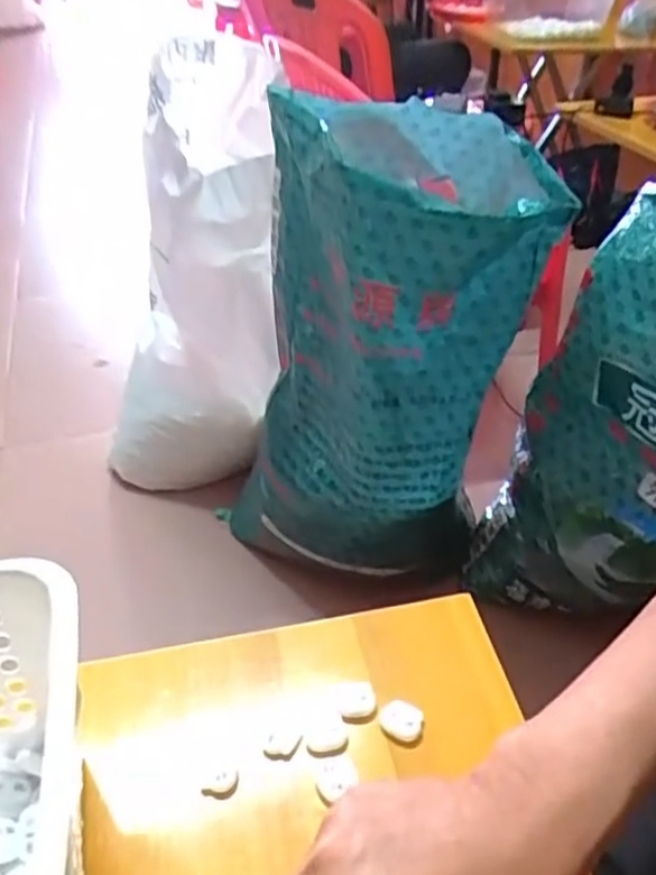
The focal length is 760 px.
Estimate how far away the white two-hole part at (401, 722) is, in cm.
40.3
